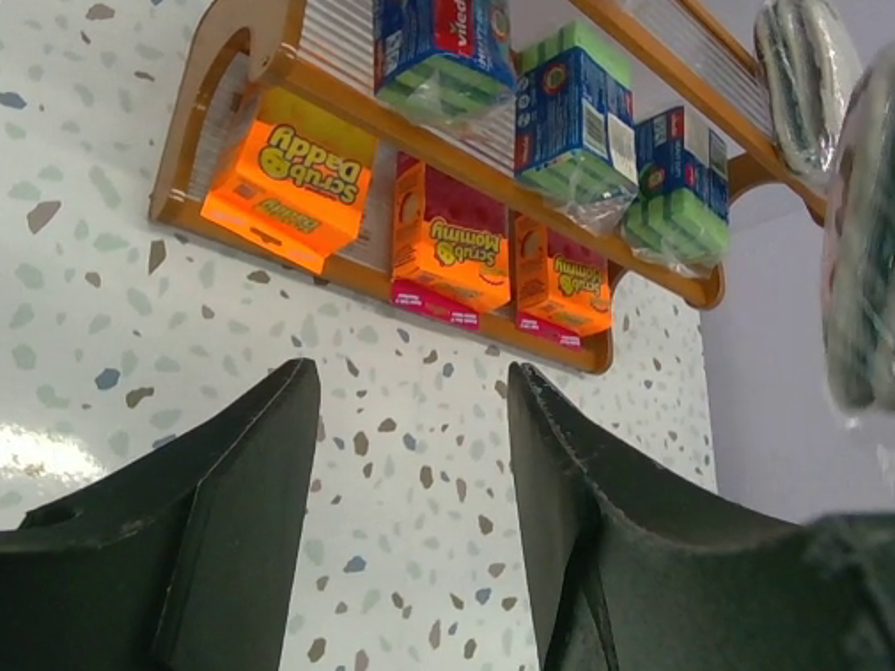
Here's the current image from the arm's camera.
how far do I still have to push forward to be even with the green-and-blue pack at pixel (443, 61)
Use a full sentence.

Along the tool axis, the green-and-blue pack at pixel (443, 61) sits beyond the tool tip by 0.280 meters.

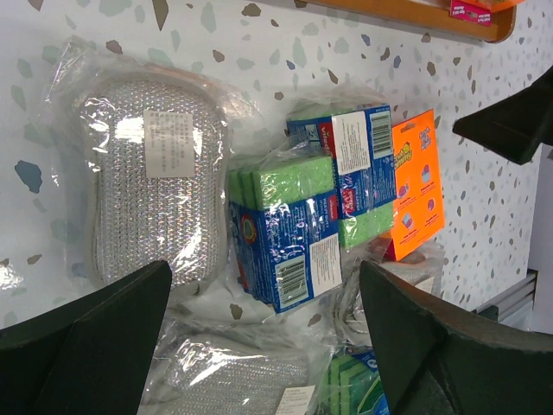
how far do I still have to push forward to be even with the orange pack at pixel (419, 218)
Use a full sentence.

Along the tool axis, the orange pack at pixel (419, 218) sits beyond the tool tip by 0.177 meters.

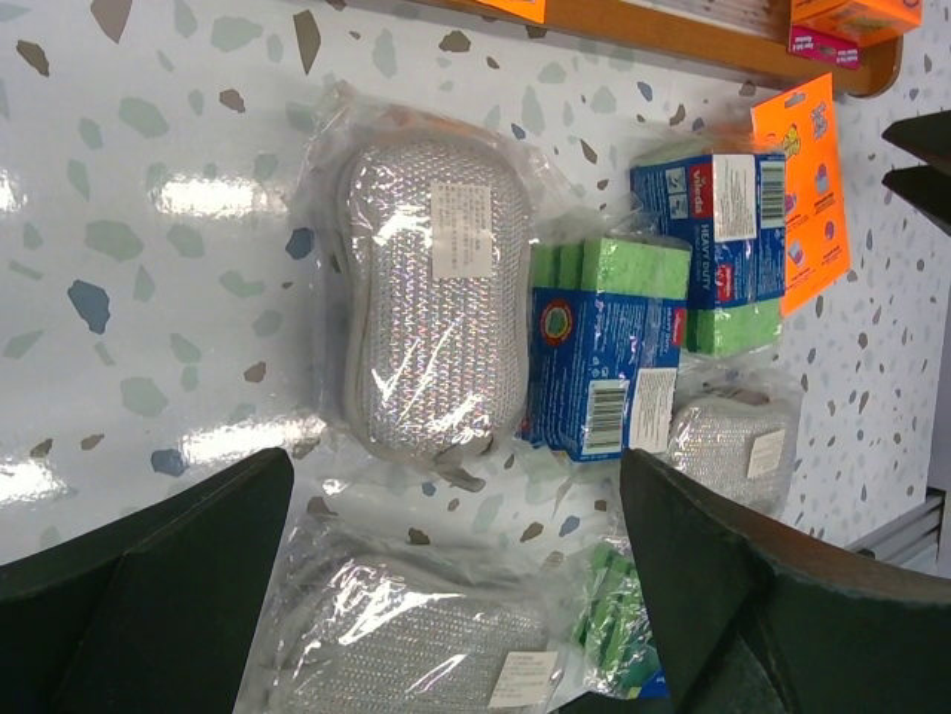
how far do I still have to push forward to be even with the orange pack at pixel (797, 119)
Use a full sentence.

Along the tool axis, the orange pack at pixel (797, 119) sits beyond the tool tip by 0.310 meters.

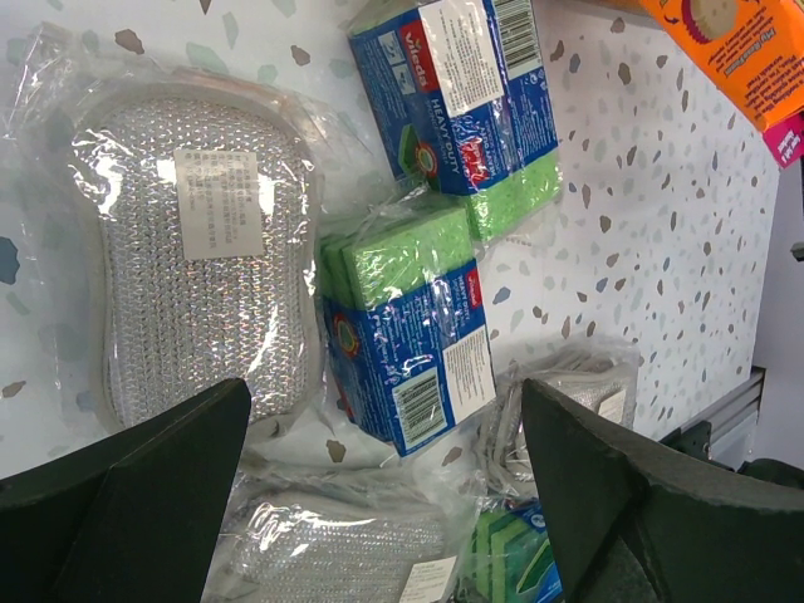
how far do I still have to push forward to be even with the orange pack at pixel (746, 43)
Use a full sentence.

Along the tool axis, the orange pack at pixel (746, 43) sits beyond the tool tip by 0.161 meters.

